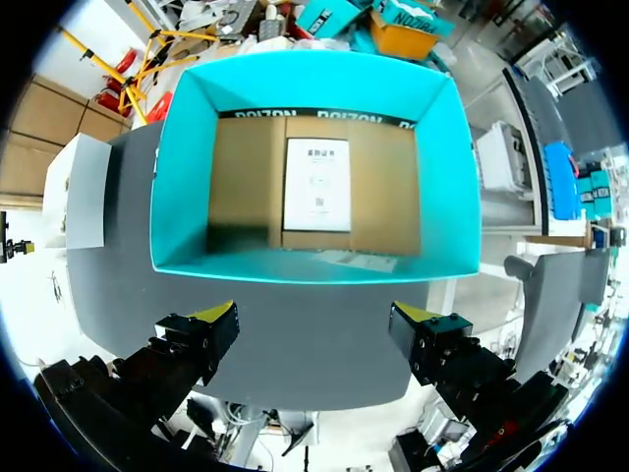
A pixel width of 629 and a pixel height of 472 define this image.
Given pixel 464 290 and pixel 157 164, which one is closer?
pixel 157 164

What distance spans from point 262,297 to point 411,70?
43.9 cm

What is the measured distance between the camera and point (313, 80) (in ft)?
0.812

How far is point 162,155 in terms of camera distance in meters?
0.196

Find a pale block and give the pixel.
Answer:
(86, 192)

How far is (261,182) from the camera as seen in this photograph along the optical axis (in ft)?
1.128

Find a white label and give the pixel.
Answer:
[316, 183]

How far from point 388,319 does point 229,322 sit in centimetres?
33.6

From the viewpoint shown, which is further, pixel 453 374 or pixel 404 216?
pixel 404 216

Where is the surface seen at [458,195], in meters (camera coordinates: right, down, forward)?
(0.201, -0.054, 0.240)

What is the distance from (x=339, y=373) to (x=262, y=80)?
0.545 metres

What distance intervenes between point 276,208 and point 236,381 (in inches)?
15.15

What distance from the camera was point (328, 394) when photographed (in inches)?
14.02

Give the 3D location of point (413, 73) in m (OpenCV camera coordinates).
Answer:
(0.140, -0.230, 0.208)

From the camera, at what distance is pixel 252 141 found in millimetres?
340

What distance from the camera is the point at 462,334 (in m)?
0.064

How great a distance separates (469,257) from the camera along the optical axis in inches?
8.54

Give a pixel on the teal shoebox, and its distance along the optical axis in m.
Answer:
[178, 177], 0.238 m

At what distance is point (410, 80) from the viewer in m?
0.222

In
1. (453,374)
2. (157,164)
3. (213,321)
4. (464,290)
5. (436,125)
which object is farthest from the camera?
(464,290)
